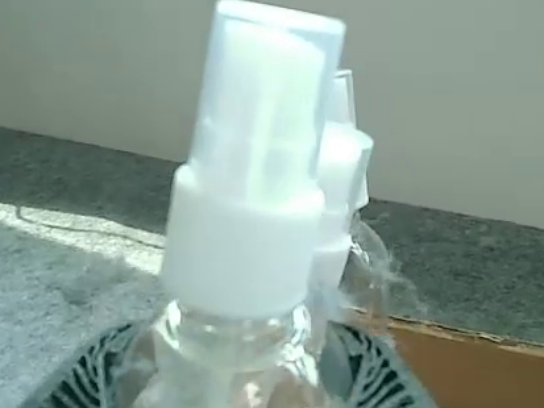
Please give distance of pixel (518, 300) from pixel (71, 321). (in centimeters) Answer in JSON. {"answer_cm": 23.3}
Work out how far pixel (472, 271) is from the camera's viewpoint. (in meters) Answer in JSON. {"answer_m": 0.337}
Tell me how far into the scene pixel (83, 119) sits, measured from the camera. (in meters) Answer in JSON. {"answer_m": 0.515}
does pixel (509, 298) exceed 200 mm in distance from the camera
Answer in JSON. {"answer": true}
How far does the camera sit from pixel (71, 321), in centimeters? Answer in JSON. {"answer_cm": 30.5}
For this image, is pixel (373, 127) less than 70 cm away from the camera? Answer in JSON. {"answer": true}
